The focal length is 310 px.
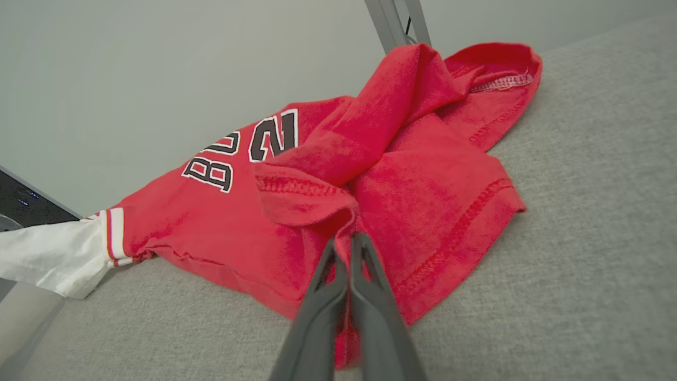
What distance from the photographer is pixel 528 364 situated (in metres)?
0.093

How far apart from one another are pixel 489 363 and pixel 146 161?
85.2cm

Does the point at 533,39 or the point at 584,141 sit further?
the point at 533,39

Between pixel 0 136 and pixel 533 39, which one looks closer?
pixel 533 39

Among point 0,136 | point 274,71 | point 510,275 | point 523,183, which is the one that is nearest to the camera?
point 510,275

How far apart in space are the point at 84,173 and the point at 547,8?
1.071 meters

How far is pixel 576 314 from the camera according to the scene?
96 millimetres

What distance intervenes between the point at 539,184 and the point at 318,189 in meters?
0.102

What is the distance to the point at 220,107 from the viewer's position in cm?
60.7

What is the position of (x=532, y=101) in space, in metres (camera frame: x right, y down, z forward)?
(0.117, -0.054, 0.187)

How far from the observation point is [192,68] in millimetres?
561

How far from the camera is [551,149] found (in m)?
0.152

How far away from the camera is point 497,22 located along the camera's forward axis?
1.421 ft

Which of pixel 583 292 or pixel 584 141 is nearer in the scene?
pixel 583 292

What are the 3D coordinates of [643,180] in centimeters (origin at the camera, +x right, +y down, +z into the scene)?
(12.2, -0.4, 11.7)

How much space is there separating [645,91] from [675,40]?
58 mm

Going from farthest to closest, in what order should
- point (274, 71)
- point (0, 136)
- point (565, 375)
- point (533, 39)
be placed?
point (0, 136) > point (274, 71) > point (533, 39) > point (565, 375)

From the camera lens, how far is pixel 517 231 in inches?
5.02

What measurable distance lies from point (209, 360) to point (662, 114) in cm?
25.5

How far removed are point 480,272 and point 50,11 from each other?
75.8 centimetres

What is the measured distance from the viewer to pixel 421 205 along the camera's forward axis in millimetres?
143

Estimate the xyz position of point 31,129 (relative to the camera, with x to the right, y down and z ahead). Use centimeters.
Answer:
(-74.5, -14.9, 74.3)

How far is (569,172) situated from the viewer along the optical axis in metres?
0.137
